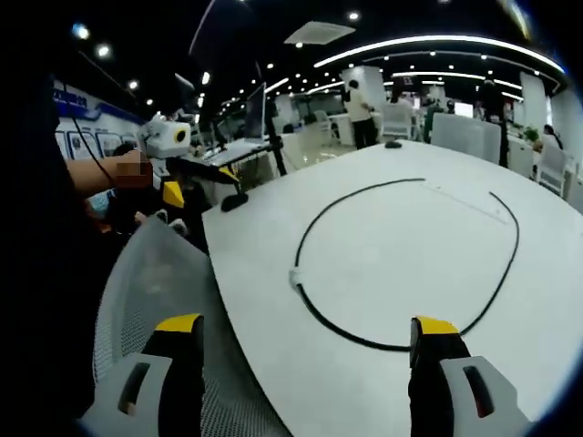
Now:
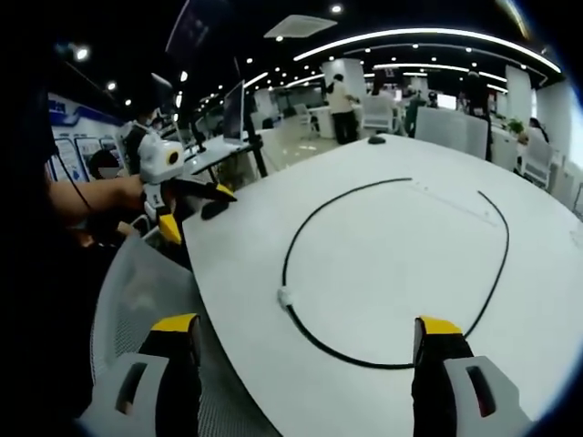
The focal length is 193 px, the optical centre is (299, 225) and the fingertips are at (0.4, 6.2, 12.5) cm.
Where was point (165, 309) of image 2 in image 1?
[179, 292]
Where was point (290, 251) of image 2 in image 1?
[304, 238]
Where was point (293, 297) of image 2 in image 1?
[304, 278]
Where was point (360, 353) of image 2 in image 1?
[367, 334]
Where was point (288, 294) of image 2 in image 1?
[299, 274]
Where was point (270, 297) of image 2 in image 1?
[282, 277]
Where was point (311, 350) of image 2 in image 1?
[318, 328]
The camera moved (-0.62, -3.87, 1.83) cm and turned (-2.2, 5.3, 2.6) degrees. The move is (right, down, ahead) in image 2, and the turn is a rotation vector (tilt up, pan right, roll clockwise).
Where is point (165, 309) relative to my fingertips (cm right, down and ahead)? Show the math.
Same point in image 1: (179, 292)
Lens distortion: too large to triangulate
Depth by eye ≈ 24.3 cm
Right of the camera ≈ -22.5 cm
Down from the camera ≈ 14.0 cm
Offset = (right, down, depth) − fingertips = (-22.5, 14.0, 24.3) − (0.4, 6.2, 12.5) = (-22.9, 7.8, 11.8) cm
Between the fingers? no
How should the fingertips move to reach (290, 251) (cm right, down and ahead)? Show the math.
Same point in image 1: (304, 238)
Lens distortion: small
With the camera's turn undone = (304, 238) rotated by (2.2, -5.3, -2.6) degrees = (287, 231)
Shift in y = 231 − 251 = -20 px
Pixels from centre = 231 − 225 = 6 px
Depth = (focal length × move down − pixels from centre × move ahead) / shift = (193 × (-3.87) − 6 × 1.83) / (-20) = (-746.91 − 10.98) / (-20) = -757.89 / (-20) = 37.9 cm
Right of the camera ≈ -1.9 cm
Down from the camera ≈ 5.2 cm
Offset = (right, down, depth) − fingertips = (-1.9, 5.2, 37.9) − (0.4, 6.2, 12.5) = (-2.3, -1.0, 25.4) cm
Between the fingers? no
